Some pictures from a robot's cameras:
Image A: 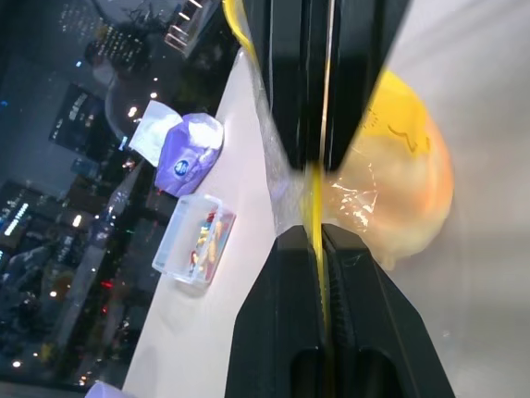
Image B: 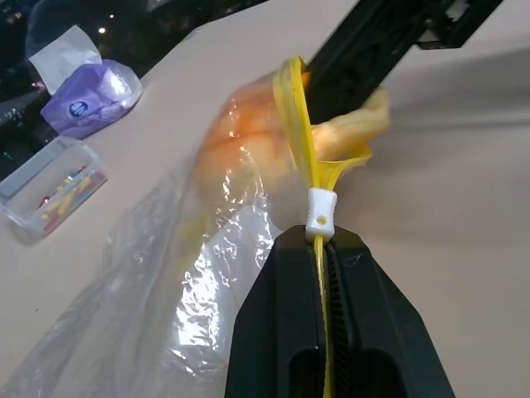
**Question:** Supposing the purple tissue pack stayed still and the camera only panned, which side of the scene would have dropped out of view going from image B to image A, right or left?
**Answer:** Right

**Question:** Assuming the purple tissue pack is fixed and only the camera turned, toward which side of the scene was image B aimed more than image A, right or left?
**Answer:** Right

